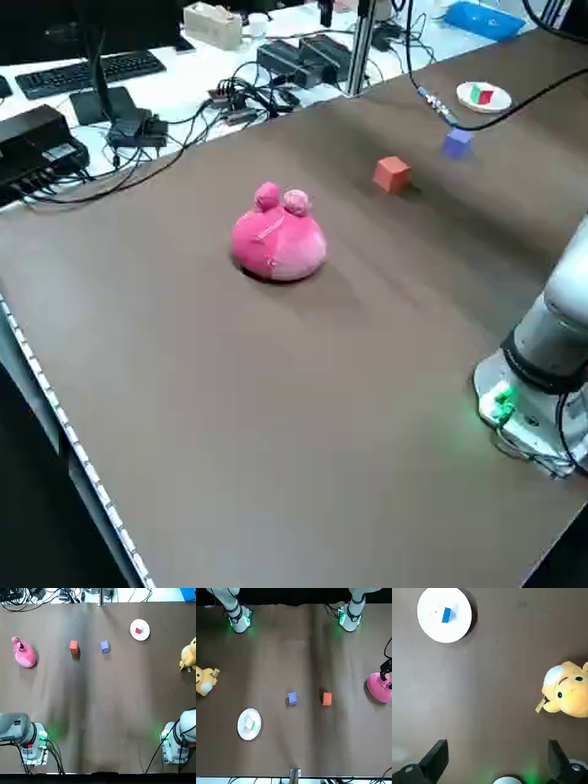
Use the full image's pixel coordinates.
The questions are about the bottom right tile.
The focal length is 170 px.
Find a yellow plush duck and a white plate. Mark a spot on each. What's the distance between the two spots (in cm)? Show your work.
Yellow plush duck: pixel (570, 690), depth ≈ 40.3 cm
White plate: pixel (434, 628), depth ≈ 57.9 cm
Difference across the image ≈ 45.1 cm
Depth difference = 57.9 − 40.3 = 17.6 cm
Straight-line distance = √(difference across the image² + depth difference²) = √(45.1² + 17.6²) = 48.4 cm
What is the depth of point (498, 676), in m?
0.618
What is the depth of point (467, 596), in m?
0.559
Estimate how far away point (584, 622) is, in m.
0.560
